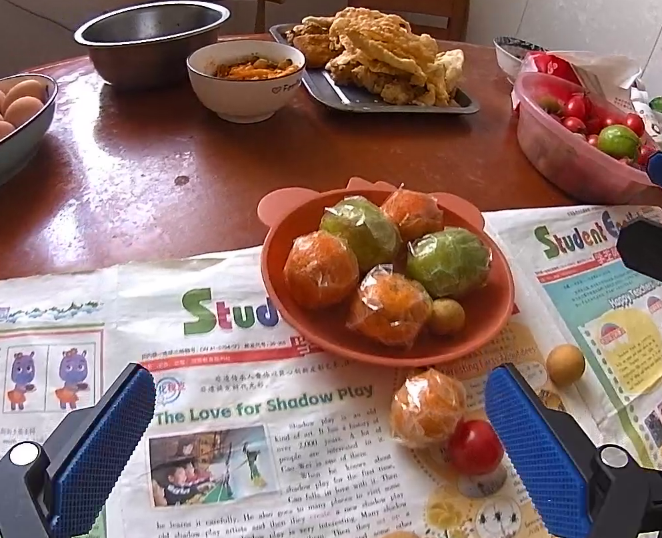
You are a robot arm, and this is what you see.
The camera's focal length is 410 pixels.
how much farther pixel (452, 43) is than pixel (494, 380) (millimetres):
558
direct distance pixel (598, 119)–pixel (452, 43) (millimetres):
361
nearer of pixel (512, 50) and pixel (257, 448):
pixel (257, 448)
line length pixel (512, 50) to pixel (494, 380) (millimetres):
666
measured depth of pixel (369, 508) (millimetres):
172
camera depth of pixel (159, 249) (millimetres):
259
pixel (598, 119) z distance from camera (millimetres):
415
